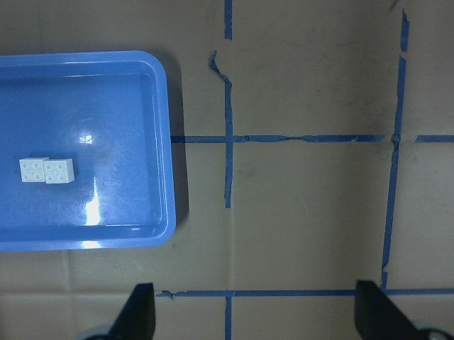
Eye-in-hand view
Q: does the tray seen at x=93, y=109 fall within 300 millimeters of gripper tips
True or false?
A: False
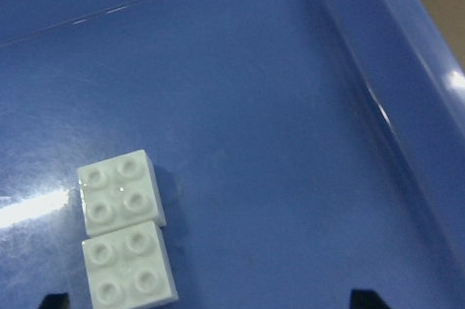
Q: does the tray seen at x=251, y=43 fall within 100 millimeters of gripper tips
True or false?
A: False
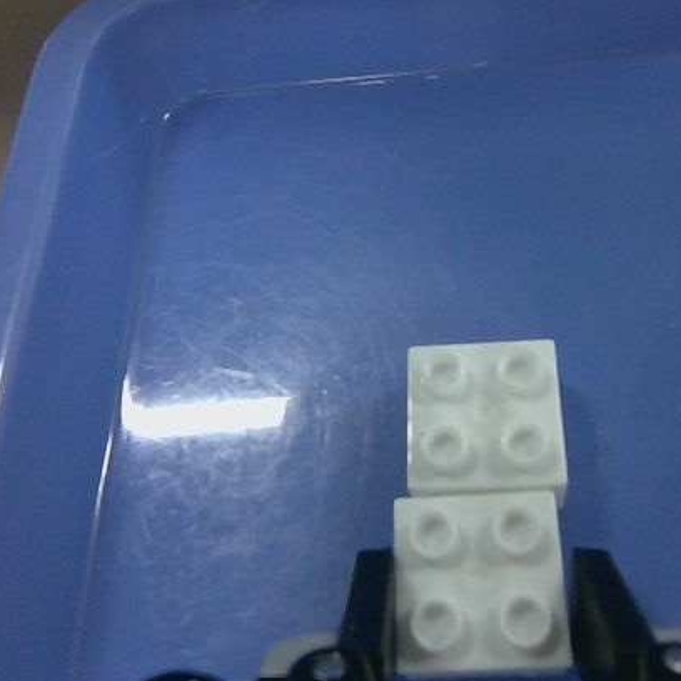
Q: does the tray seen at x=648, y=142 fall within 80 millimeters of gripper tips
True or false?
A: False
